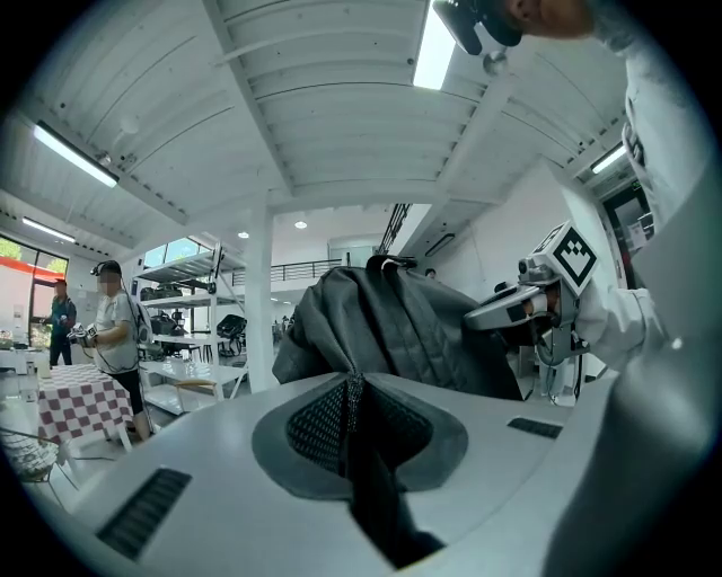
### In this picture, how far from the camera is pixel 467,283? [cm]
Somewhere near 342.7 centimeters.

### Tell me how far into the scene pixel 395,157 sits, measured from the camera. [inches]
64.6 inches.

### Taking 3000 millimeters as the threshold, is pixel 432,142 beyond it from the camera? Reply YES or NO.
NO

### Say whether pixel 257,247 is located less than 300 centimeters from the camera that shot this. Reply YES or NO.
YES

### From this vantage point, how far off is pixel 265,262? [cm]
185.9 centimeters, roughly.

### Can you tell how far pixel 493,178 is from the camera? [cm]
Looks like 186.4 centimeters.

